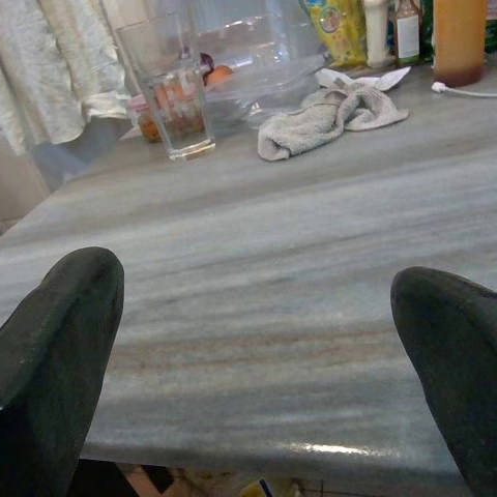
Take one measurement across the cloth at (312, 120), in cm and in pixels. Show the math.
Actual span ~ 13.6 cm
Edge pixels: (259, 139), (387, 96)
Apparent span = sqrt((387 - 259)**2 + (139 - 96)**2) = 135 px
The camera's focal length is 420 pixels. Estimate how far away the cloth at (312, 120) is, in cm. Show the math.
Distance from the camera = focal length * actual span / apparent span = 420 * 13.6 / 135 = 42.3 cm
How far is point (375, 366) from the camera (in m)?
0.173
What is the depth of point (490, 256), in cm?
21.1
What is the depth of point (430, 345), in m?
0.086
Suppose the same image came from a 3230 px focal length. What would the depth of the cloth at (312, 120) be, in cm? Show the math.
Distance from the camera = focal length * actual span / apparent span = 3230 * 13.6 / 135 = 325.4 cm
